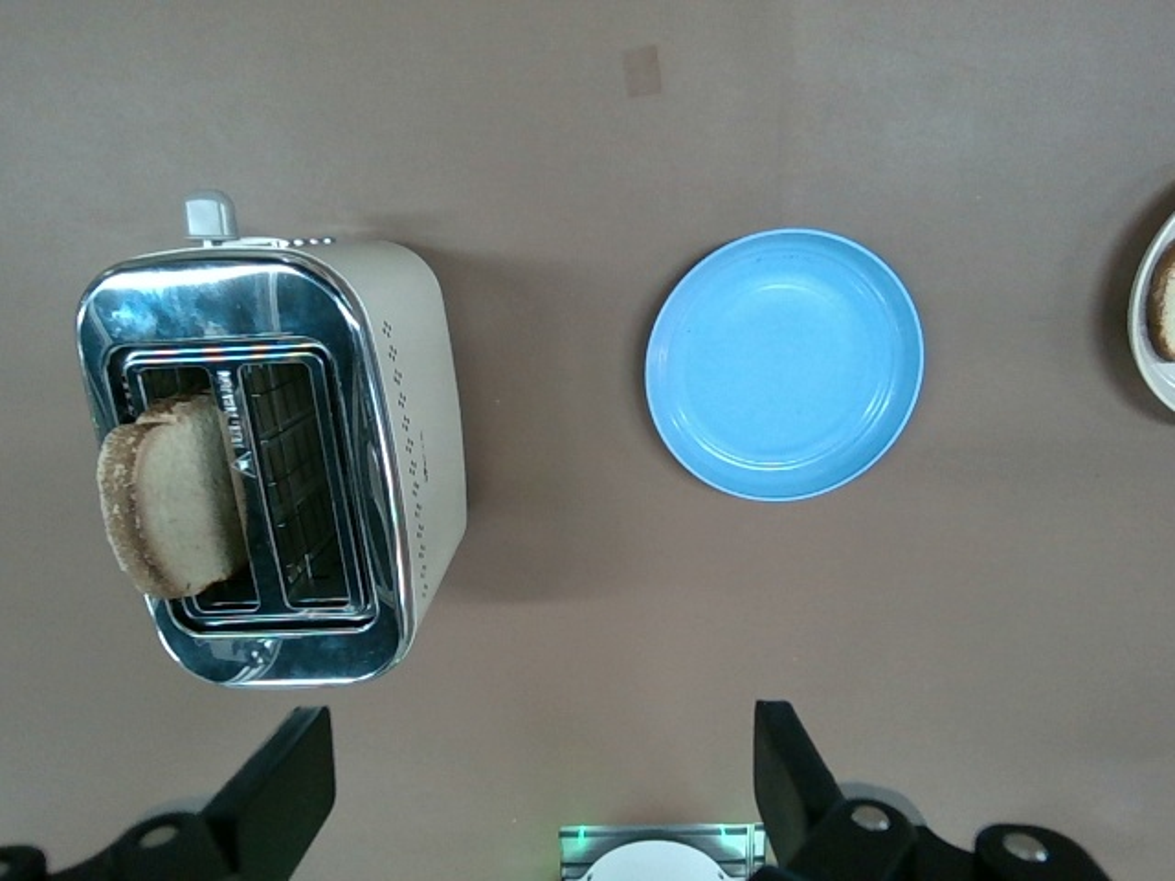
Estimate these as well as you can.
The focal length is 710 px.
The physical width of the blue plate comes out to 19.8 centimetres.
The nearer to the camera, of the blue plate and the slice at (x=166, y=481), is the slice.
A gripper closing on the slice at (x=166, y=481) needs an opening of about 6.3 centimetres.
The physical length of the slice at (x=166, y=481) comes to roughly 9.7 centimetres.
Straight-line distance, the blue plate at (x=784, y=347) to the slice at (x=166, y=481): 40.2 centimetres.
